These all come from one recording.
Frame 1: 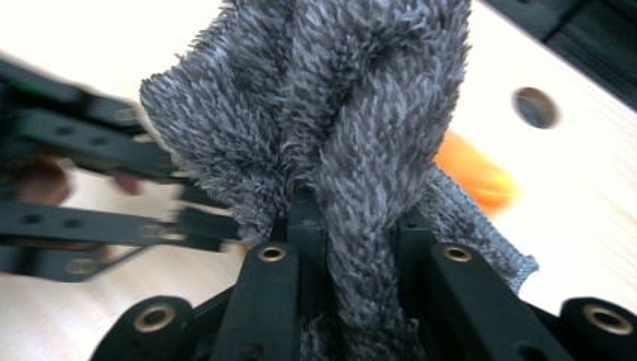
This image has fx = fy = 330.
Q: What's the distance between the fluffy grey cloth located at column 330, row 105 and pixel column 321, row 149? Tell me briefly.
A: Somewhere around 0.011 m.
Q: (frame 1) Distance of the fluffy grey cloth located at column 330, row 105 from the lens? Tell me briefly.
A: Maybe 0.077 m.
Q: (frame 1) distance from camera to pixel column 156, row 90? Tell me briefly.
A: Close to 0.077 m.
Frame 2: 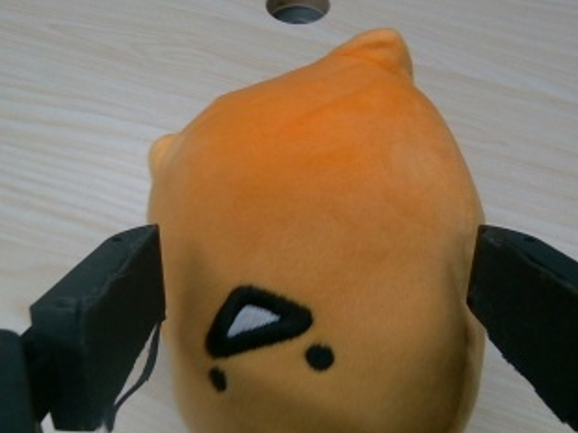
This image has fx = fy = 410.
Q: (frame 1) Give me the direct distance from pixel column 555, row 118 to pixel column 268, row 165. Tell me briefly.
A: Just about 0.369 m.
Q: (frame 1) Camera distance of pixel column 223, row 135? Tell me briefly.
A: I'd estimate 0.081 m.
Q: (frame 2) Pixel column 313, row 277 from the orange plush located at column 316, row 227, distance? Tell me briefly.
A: They're about 0.012 m apart.
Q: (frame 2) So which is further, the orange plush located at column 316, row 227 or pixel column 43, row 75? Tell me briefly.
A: The more distant is pixel column 43, row 75.
